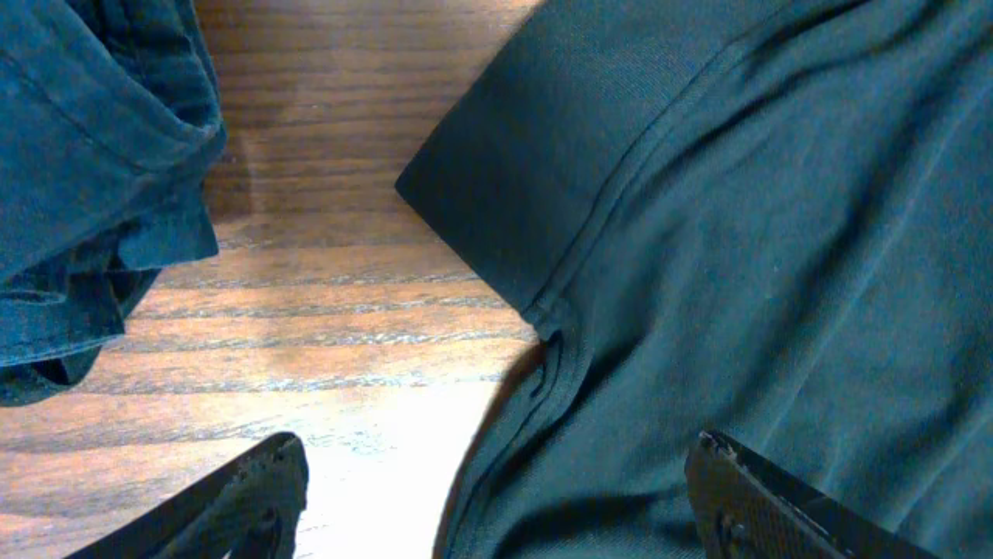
Q1. Would a rightward motion of the gripper carry it toward the black T-shirt located at <702, 171>? Return a boolean.
A1. true

Q2. Horizontally in the frame, is the dark navy garment located at <112, 131> to the right or left of the hand?
A2. left

Q3. If the camera-carrying gripper advances 2.9 in, do the fingertips travel past the point even with the black T-shirt located at <702, 171>? Return a boolean.
A3. false

Q4. Which is it for the dark navy garment located at <112, 131> to reach the black T-shirt located at <702, 171>: farther from the camera, or closer to it?
A4. farther

